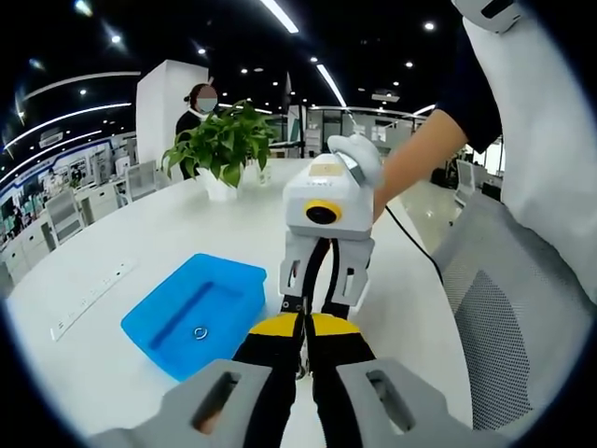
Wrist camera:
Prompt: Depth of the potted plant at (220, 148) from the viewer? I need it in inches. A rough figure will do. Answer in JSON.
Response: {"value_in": 20}

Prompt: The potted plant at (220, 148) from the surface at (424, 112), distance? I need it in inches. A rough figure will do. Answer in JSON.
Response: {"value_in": 263}

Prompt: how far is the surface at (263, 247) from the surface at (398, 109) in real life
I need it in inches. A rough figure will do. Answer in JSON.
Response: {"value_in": 250}

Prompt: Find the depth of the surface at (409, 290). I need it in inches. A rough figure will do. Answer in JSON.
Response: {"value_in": 10}

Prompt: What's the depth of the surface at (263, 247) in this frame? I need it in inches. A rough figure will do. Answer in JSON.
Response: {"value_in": 15}

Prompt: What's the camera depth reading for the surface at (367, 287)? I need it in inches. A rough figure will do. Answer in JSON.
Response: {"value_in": 6}

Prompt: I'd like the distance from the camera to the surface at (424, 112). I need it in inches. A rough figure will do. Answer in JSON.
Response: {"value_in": 181}

